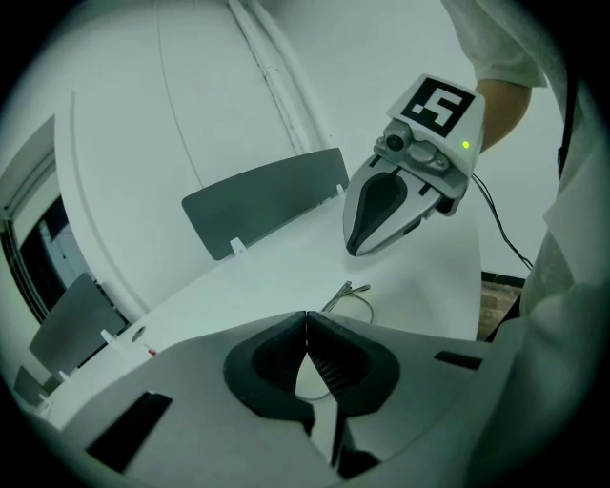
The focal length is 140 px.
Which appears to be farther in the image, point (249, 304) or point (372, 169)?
point (249, 304)

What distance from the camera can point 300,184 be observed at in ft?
2.045

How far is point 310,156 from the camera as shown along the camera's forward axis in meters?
0.629

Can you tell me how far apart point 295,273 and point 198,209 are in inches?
15.05

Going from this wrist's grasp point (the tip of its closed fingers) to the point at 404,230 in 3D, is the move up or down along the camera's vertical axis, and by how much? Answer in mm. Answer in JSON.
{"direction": "up", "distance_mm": 65}

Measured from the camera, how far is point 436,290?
0.451 feet

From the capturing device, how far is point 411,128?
0.092 metres

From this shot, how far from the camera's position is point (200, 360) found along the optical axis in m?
0.038

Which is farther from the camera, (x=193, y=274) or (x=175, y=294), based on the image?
(x=193, y=274)

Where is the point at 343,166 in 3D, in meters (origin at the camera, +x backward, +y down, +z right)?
(-0.784, -0.452, 0.228)

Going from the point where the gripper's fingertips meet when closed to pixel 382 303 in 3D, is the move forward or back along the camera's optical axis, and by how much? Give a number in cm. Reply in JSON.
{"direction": "forward", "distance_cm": 4.6}

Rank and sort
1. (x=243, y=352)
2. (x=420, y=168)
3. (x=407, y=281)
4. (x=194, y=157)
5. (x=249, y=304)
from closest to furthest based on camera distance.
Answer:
1. (x=243, y=352)
2. (x=420, y=168)
3. (x=407, y=281)
4. (x=249, y=304)
5. (x=194, y=157)

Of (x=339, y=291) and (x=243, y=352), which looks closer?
(x=243, y=352)

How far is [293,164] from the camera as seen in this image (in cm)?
58.2

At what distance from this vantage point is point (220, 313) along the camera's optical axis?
24.1 cm

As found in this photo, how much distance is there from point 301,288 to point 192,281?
1.767 ft

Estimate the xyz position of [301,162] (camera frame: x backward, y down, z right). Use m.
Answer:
(-0.607, -0.363, -0.016)

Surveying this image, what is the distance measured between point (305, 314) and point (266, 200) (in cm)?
50.4

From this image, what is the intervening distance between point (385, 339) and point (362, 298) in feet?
0.420

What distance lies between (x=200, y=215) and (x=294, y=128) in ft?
2.046

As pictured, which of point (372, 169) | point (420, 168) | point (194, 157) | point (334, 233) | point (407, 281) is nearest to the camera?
point (420, 168)

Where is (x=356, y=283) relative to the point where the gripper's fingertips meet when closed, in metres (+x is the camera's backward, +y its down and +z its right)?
(-0.090, 0.007, 0.068)

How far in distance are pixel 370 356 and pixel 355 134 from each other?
3.148 feet

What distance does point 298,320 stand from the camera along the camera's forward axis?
0.100 metres

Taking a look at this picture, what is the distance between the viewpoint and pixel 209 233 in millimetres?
429

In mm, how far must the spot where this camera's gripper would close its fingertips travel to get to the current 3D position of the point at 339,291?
101

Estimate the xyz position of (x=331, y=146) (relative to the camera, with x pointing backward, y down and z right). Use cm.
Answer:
(-77.2, -58.1, 15.7)
